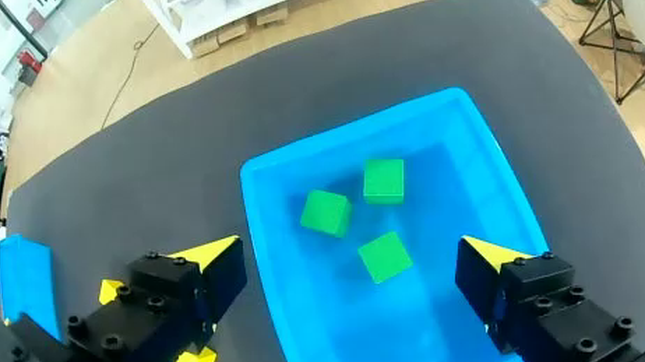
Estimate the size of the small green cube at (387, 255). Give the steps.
True size ≈ 2.9 cm
Edges: (366, 266), (404, 247)
Apparent size = √((404 − 366)² + (266 − 247)²) = 42 px
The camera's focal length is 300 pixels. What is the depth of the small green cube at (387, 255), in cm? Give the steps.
Depth = focal length × true size / apparent size = 300 × 2.9 / 42 = 20.7 cm
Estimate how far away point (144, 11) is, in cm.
179.8
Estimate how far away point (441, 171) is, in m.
0.246
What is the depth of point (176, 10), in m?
1.128
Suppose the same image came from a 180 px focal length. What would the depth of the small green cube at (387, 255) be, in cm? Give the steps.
Depth = focal length × true size / apparent size = 180 × 2.9 / 42 = 12.4 cm
